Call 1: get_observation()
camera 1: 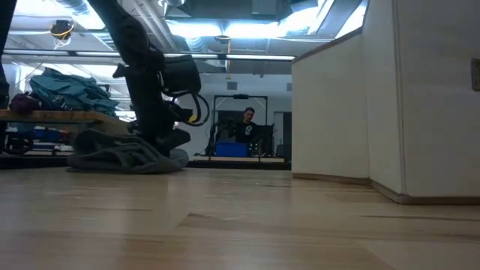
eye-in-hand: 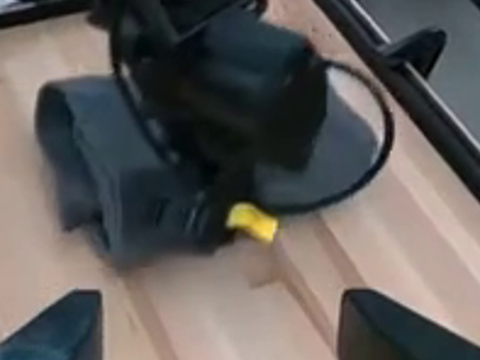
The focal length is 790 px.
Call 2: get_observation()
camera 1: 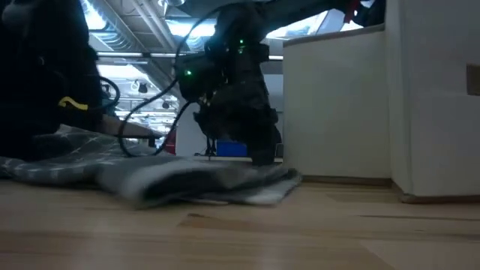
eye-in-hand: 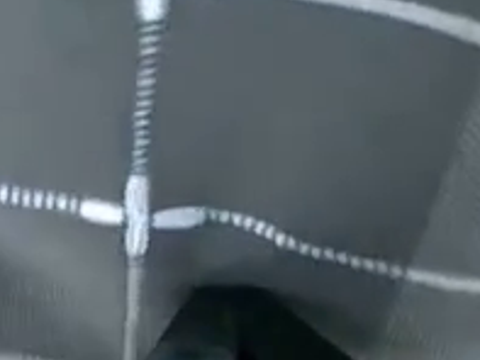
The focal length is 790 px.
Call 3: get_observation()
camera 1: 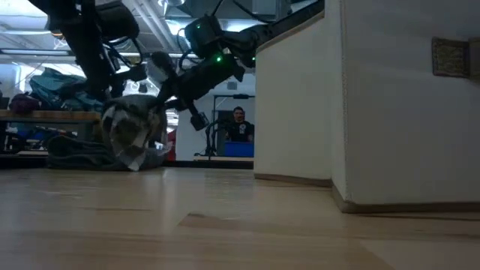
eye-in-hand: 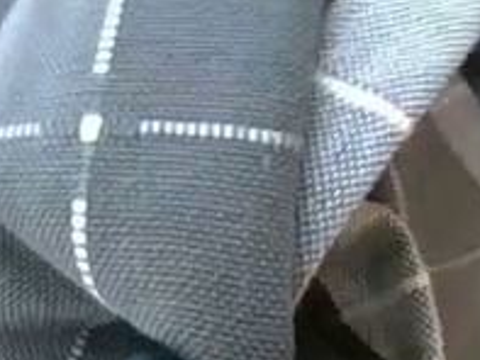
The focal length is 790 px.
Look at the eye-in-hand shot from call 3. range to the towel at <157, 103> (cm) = 8.8
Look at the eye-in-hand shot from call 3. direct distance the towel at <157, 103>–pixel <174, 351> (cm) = 2.7
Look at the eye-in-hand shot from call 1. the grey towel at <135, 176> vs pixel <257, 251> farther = pixel <257, 251>
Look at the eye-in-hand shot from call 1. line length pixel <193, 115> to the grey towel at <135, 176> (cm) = 7.6
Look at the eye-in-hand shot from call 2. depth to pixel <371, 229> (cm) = 10.0
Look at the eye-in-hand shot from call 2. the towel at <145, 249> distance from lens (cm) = 10.6
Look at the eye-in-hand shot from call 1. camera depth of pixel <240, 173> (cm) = 53.2
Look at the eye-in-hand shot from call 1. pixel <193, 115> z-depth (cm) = 47.3
